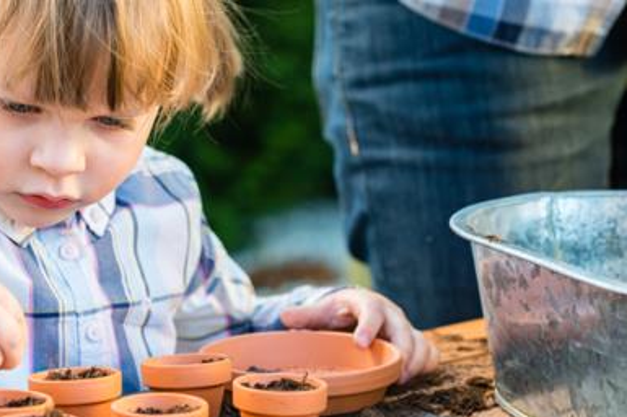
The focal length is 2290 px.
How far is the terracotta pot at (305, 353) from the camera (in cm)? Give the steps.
Edges: (202, 351), (398, 351)
True size ~ 15.4 cm
Size in pixels = 398 - 202 = 196 px
Distance from the camera = focal length * true size / size in pixels = 2290 * 15.4 / 196 = 179.9 cm
